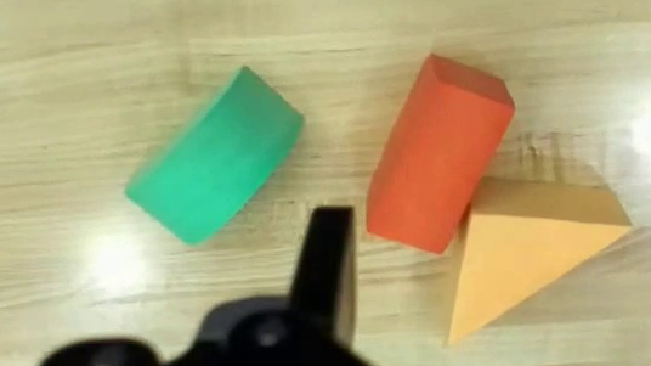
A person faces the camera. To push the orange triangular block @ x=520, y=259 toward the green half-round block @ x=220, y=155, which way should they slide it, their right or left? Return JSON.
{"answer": "right"}
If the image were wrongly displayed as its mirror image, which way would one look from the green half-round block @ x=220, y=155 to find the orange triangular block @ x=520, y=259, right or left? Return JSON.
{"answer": "left"}
